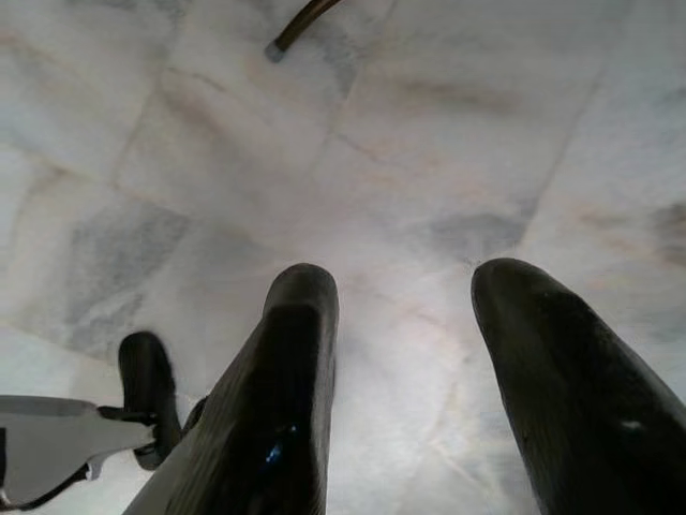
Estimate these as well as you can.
From the camera, how far is the spot at pixel column 573, row 144? Answer: about 0.647 metres
From the camera, how far is the spot at pixel column 48, row 57? Answer: about 0.645 metres
From the camera, how far is the spot at pixel column 72, row 93? Answer: about 0.643 metres
From the camera, how far is the spot at pixel column 155, row 78? Answer: about 0.641 metres
From the camera, how far is the spot at pixel column 349, row 310? Answer: about 0.633 metres
